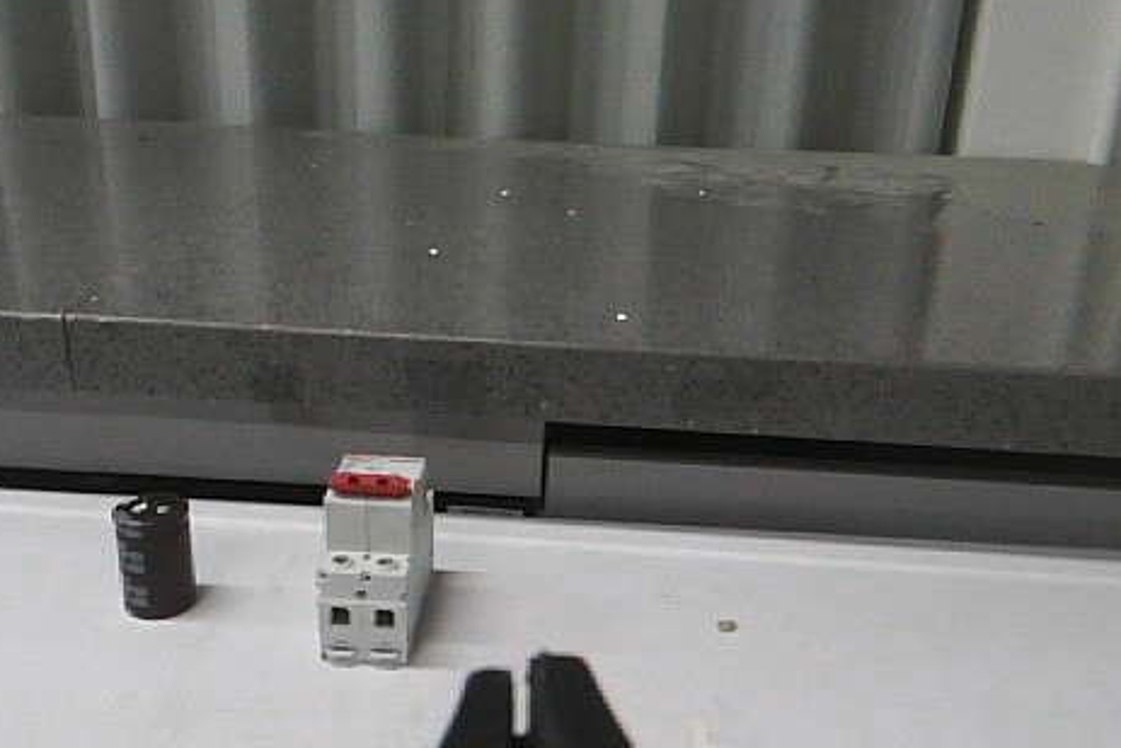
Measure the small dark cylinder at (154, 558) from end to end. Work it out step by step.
Actual size ≈ 5.2 cm
Edge pixels: (148, 495), (160, 618)
Size in the image = sqrt((160 - 148)^2 + (618 - 495)^2) = 124 px
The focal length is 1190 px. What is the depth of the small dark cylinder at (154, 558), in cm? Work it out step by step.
Depth = focal length * actual size / size in the image = 1190 * 5.2 / 124 = 49.9 cm
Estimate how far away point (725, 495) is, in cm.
58.9
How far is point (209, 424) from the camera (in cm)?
59.5
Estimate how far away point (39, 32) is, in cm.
107.8
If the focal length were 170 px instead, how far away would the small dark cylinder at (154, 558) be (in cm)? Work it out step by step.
Depth = focal length * actual size / size in the image = 170 * 5.2 / 124 = 7.1 cm
